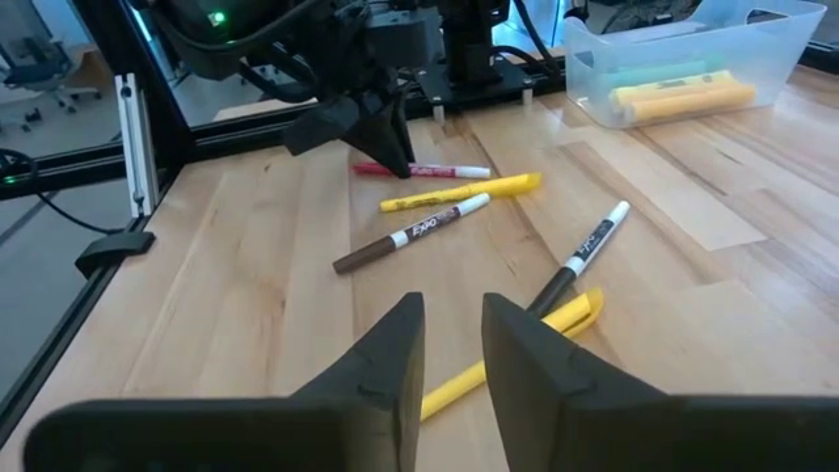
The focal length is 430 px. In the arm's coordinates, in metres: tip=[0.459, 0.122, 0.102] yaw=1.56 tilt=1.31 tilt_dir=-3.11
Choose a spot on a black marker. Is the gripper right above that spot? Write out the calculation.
Black marker: pixel (591, 243)
Spot straight below the gripper: below the image
Error right in the image ≈ 0.091 m
Error up in the image ≈ 0.151 m
Image right, in the arm's axes = (cos(yaw), sin(yaw)) = (cos(1.56), sin(1.56)) = (0.011, 1.000)
Image up, in the arm's axes = (-sin(yaw), cos(yaw)) = (-1.000, 0.011)
Move = error right × image right + error up × image up = 0.091 × (0.011, 1.000) + 0.151 × (-1.000, 0.011) = (-0.150, 0.093) m
Goal = tip + move = (0.459, 0.122) + (-0.150, 0.093) = (0.309, 0.215) m
Length of the move = √((-0.150)² + 0.093²) = 0.176 m
Lined up (within 0.02 m)? 0.176 ≥ 0.02, so no
